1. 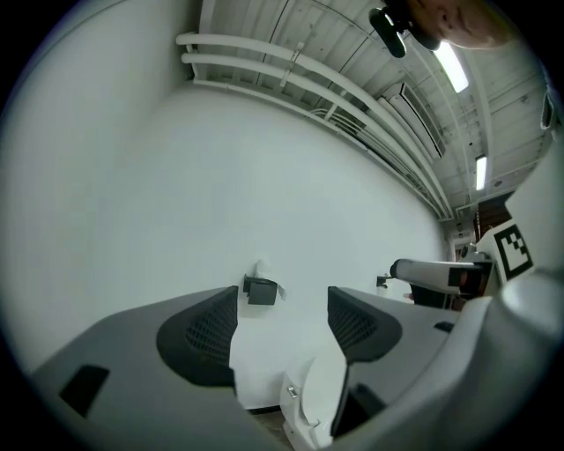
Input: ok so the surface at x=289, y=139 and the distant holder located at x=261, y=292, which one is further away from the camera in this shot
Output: the surface at x=289, y=139
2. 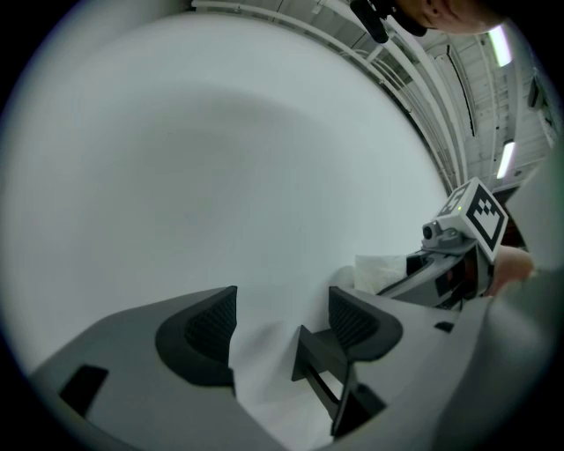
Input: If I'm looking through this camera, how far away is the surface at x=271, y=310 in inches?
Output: roughly 4.8 inches
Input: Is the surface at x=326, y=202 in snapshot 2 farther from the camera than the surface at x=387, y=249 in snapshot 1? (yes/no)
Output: no
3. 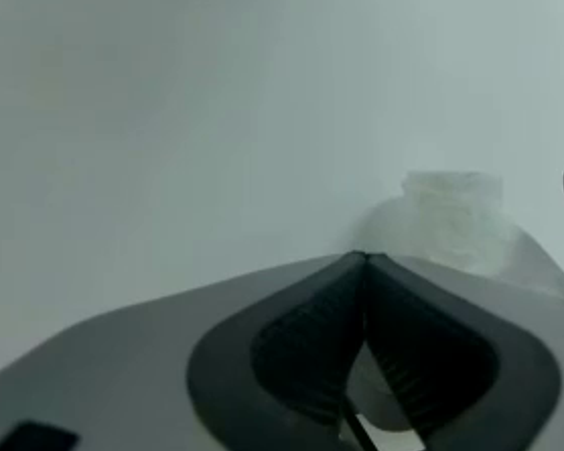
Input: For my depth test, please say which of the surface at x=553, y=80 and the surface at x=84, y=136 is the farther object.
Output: the surface at x=553, y=80
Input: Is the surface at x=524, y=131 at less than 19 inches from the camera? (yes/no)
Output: yes
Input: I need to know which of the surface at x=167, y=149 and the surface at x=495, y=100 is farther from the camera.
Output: the surface at x=495, y=100
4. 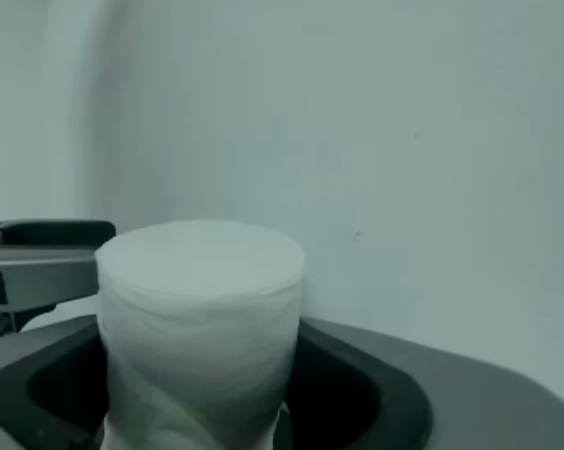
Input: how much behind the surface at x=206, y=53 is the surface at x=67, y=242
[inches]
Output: roughly 2.1 inches
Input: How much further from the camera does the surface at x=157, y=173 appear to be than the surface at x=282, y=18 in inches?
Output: roughly 2.9 inches
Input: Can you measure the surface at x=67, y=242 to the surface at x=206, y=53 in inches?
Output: roughly 7.4 inches
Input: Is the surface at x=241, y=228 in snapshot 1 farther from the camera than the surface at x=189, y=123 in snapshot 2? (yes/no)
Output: yes
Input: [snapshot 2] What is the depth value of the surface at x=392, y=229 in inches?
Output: roughly 8.5 inches
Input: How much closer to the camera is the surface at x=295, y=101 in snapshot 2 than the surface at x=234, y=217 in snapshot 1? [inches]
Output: 19.7 inches
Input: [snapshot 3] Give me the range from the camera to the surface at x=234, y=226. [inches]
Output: roughly 7.4 inches
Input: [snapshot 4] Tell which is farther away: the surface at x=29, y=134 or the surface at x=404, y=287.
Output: the surface at x=29, y=134
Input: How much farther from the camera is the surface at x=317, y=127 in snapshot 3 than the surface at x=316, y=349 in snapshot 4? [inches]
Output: 4.0 inches
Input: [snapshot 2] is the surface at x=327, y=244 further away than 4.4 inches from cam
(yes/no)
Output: yes
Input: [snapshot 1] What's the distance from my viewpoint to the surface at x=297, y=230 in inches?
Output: roughly 31.6 inches
